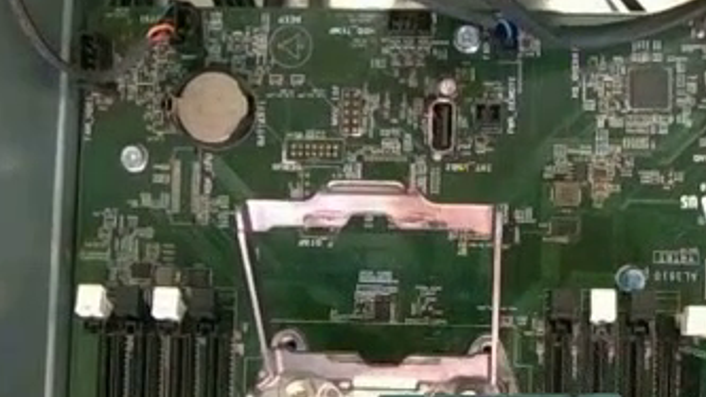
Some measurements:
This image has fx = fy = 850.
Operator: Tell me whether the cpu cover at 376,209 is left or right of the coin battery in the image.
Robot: right
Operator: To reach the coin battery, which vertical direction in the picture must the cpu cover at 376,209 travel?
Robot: up
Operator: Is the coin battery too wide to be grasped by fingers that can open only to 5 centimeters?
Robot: No
